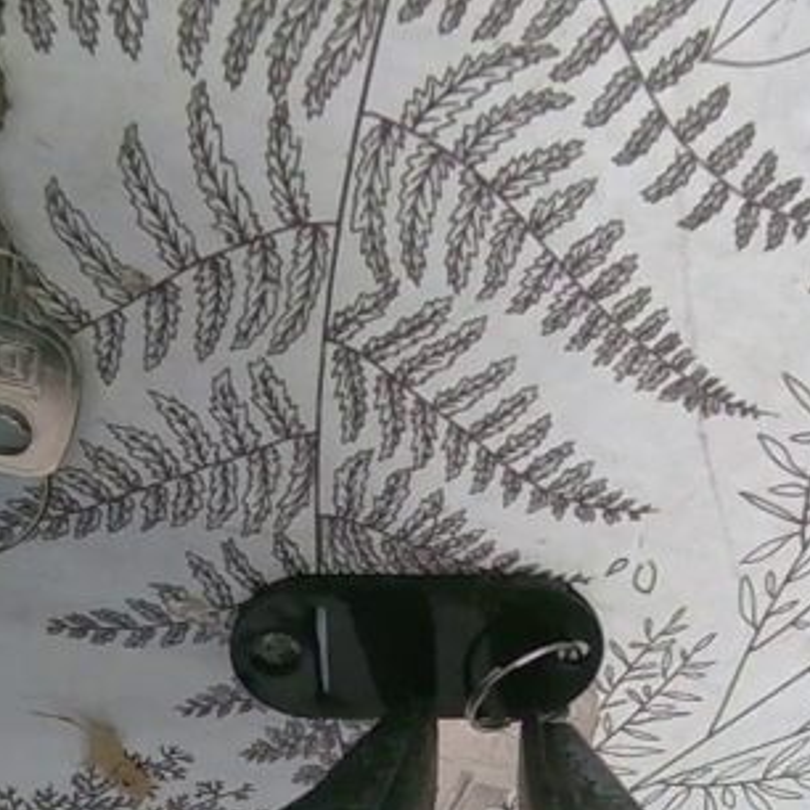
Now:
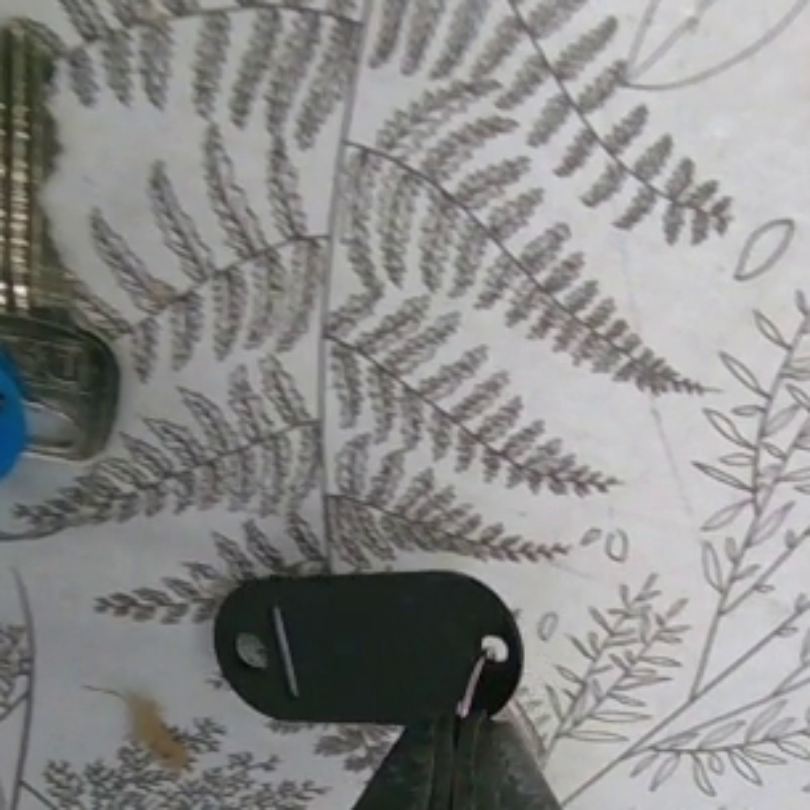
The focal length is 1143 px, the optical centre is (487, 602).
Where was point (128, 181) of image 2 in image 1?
[94, 147]
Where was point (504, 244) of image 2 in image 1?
[546, 241]
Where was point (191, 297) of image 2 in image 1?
[168, 288]
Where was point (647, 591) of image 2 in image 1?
[673, 625]
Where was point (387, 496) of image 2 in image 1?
[390, 518]
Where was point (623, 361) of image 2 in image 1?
[672, 378]
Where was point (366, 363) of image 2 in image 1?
[374, 371]
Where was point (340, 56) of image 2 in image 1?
[362, 6]
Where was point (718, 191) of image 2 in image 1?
[802, 191]
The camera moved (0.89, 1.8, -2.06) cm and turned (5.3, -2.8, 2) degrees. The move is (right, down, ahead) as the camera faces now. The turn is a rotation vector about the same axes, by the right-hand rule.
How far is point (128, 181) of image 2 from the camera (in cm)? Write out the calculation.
In image 1: (94, 147)
Lens distortion: small
Corrected for the turn = (94, 147) rotated by (-5.3, 2.8, -2) degrees = (153, 284)
Disparity in y = 284 - 181 = 103 px
Pixels from centre = 284 - 602 = -318 px
Depth = (focal length * move down - pixels from centre * move ahead) / disparity = (1143 * 1.8 - (-318) * (-2.06)) / 103 = (2057.4 - 655.08) / 103 = 1402.32 / 103 = 13.6 cm
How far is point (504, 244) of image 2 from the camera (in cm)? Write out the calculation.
In image 1: (546, 241)
Lens distortion: small
Corrected for the turn = (546, 241) rotated by (-5.3, 2.8, -2) degrees = (590, 351)
Disparity in y = 351 - 244 = 107 px
Pixels from centre = 351 - 602 = -251 px
Depth = (focal length * move down - pixels from centre * move ahead) / disparity = (1143 * 1.8 - (-251) * (-2.06)) / 107 = (2057.4 - 517.06) / 107 = 1540.34 / 107 = 14.4 cm
